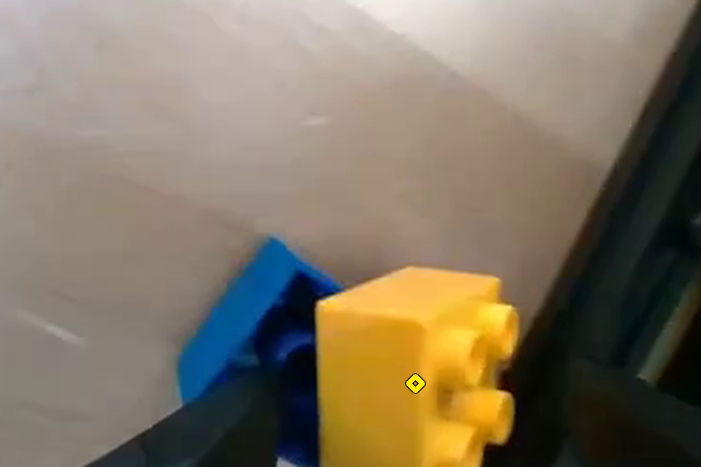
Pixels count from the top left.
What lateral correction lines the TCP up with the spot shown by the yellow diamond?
left 5 millimetres
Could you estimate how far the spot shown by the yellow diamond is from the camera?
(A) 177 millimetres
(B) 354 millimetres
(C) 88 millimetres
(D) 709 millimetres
C
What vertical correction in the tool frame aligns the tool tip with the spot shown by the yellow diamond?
up 12 millimetres
